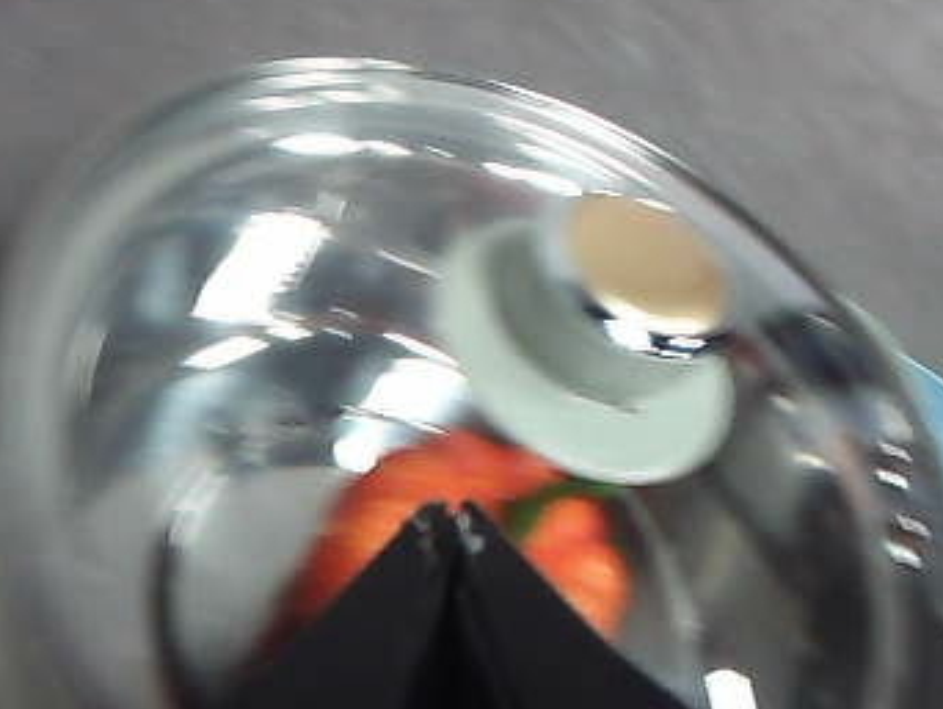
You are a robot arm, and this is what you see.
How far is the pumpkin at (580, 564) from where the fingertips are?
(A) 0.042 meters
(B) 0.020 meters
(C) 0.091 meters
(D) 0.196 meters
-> (D)
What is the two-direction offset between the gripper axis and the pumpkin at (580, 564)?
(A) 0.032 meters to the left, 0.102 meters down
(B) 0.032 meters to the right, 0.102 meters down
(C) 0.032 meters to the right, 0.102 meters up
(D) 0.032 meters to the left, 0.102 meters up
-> (B)
